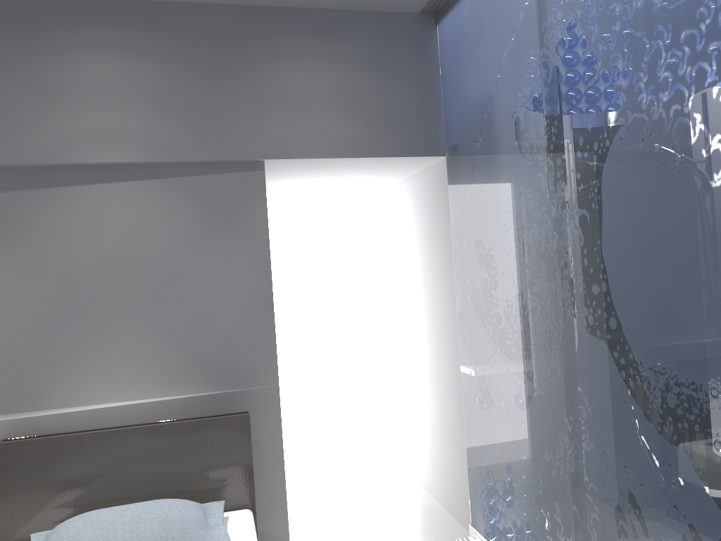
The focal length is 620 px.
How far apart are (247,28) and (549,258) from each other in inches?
71.6

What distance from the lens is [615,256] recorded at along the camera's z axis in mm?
1906

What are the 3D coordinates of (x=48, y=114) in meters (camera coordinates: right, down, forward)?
(-1.39, -0.69, 2.78)

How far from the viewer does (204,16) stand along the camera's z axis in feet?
9.73

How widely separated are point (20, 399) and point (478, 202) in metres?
2.25

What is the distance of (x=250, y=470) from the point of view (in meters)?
2.79

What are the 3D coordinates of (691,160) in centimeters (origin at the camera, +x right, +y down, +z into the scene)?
(84, -28, 158)

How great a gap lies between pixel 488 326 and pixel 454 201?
27.2 inches

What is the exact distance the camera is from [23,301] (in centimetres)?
280

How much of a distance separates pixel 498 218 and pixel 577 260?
0.65 meters

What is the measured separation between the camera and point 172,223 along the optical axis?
9.68 ft

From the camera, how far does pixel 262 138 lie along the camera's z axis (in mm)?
3026

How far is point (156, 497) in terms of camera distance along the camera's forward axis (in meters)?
2.69

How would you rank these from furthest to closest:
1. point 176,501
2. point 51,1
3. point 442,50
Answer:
point 442,50, point 51,1, point 176,501

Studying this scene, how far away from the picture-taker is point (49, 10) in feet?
9.15

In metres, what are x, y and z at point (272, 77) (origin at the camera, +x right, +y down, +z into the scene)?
(-0.43, -0.94, 3.04)

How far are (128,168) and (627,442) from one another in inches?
93.2

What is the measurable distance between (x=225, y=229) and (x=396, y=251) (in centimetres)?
158

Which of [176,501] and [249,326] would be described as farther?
[249,326]

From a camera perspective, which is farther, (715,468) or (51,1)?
(51,1)

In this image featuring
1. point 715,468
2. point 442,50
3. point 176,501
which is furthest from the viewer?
point 442,50

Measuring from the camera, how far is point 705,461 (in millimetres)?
1603

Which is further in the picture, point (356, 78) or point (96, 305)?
point (356, 78)
